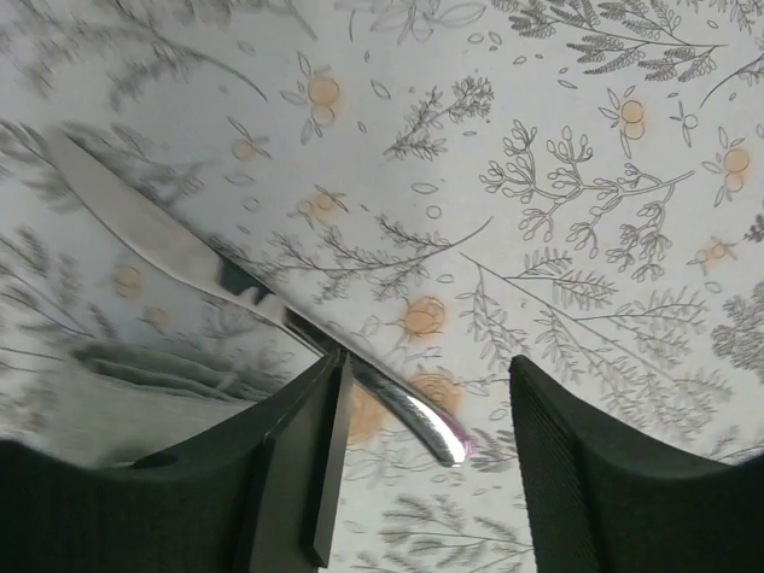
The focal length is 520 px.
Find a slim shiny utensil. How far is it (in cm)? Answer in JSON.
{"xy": [159, 240], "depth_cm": 22.0}
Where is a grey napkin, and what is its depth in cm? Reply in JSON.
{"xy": [143, 397], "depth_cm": 19.5}
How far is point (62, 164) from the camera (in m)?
0.211
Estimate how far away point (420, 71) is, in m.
0.223
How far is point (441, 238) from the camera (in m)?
0.234
